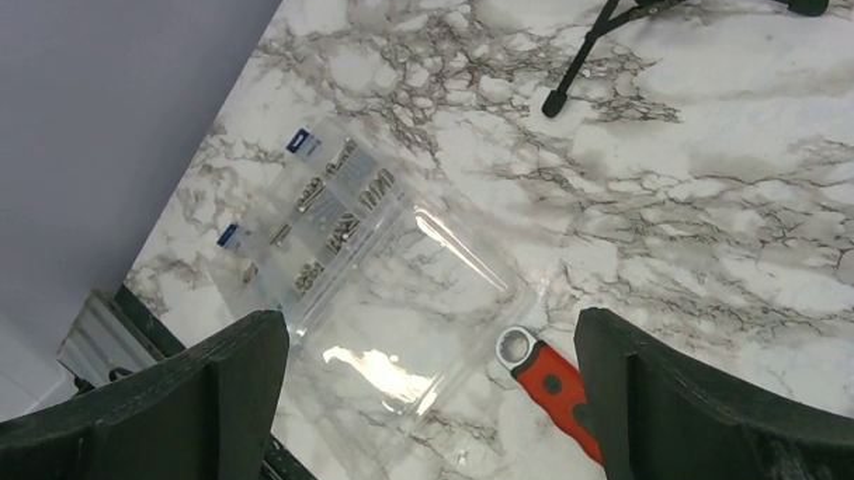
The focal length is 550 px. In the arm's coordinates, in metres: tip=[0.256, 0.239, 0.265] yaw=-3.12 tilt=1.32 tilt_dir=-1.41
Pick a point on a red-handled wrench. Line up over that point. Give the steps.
Red-handled wrench: at (554, 383)
Going straight down, the gripper lands at: (634, 418)
Gap right in the image ≈ -0.046 m
Gap up in the image ≈ 0.024 m
Image right, in the arm's axes = (cos(yaw), sin(yaw)) = (cos(-3.12), sin(-3.12)) = (-1.000, -0.022)
Image up, in the arm's axes = (-sin(yaw), cos(yaw)) = (0.022, -1.000)
Move = gap right * image right + gap up * image up = -0.046 * (-1.000, -0.022) + 0.024 * (0.022, -1.000) = (0.047, -0.023) m
Target = tip + move = (0.256, 0.239) + (0.047, -0.023) = (0.303, 0.216) m
Length of the move = sqrt(0.047^2 + (-0.023)^2) = 0.052 m
Already lined up (within 0.02 m)? 0.052 >= 0.02, so no
